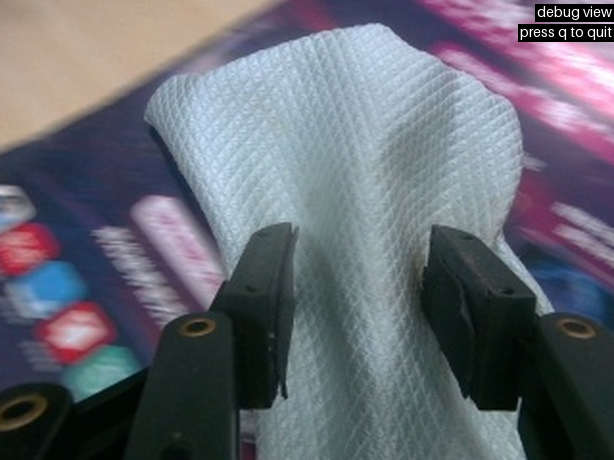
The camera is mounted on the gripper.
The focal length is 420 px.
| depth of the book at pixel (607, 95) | 14.3cm |
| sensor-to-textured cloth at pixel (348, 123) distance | 9.8cm |
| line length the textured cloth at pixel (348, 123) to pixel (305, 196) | 2.0cm |
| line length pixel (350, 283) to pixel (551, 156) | 8.9cm |
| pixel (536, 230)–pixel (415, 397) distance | 6.8cm |
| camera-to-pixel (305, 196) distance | 10.0cm |
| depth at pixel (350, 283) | 9.0cm |
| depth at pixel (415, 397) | 8.4cm |
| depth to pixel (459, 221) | 9.9cm |
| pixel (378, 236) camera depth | 9.1cm |
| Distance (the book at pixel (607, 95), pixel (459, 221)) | 9.4cm |
